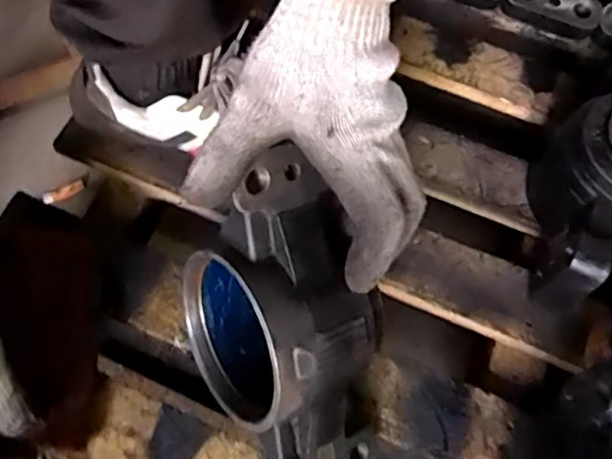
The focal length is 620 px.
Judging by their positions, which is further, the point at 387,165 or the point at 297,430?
the point at 297,430

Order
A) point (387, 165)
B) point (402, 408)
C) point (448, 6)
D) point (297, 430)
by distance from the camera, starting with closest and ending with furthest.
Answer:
point (387, 165) < point (297, 430) < point (402, 408) < point (448, 6)

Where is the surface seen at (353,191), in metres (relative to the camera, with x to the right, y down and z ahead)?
(0.025, -0.022, 0.328)

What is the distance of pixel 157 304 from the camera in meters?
0.478

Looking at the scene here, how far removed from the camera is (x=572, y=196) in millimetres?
474

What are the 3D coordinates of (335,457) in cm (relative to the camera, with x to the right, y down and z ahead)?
(1.8, 14.2, 42.3)

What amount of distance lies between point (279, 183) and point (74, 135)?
0.247m

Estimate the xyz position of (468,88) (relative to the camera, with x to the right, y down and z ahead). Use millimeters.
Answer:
(151, -135, 579)

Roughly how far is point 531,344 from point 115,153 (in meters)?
0.367

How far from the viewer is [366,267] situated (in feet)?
1.133

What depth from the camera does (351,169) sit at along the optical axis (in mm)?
324

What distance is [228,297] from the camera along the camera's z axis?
17.51 inches

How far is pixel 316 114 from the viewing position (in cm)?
31.0

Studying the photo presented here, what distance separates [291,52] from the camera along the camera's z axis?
0.979ft

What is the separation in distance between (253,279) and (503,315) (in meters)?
0.230

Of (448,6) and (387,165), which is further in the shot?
(448,6)

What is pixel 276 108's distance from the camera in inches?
12.08

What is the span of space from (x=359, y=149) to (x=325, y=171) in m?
0.023

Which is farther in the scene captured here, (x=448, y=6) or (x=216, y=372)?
(x=448, y=6)

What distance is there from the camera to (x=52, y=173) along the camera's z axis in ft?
2.025

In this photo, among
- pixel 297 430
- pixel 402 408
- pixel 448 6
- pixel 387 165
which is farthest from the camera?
pixel 448 6

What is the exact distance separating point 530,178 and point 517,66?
13.1 cm

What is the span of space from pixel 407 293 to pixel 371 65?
0.235 meters
